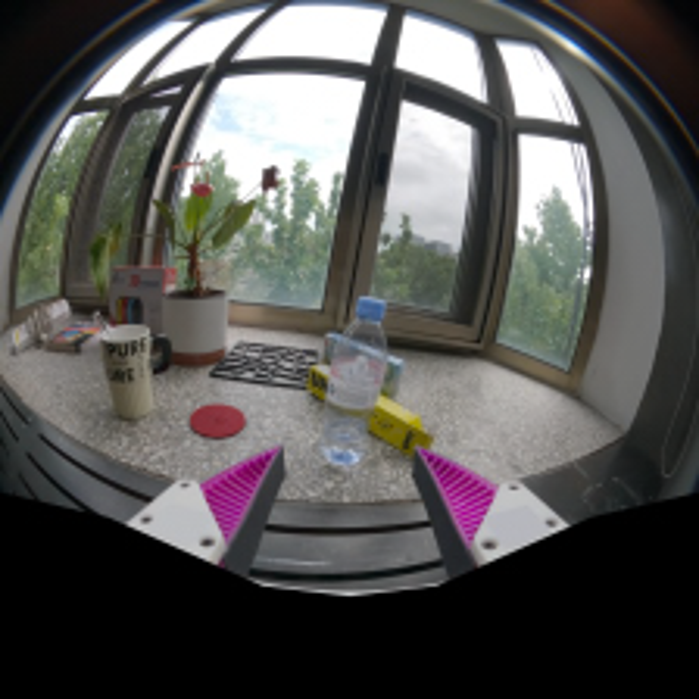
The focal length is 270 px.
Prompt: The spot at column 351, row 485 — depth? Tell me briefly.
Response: Looking through the camera, the spot at column 351, row 485 is about 306 millimetres away.

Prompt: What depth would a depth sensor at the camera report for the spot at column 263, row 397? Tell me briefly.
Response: The range from the camera to the spot at column 263, row 397 is 474 millimetres.

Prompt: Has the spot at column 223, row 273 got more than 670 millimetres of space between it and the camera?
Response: yes

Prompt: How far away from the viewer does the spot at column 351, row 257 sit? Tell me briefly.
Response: In camera coordinates, the spot at column 351, row 257 has a depth of 825 millimetres.

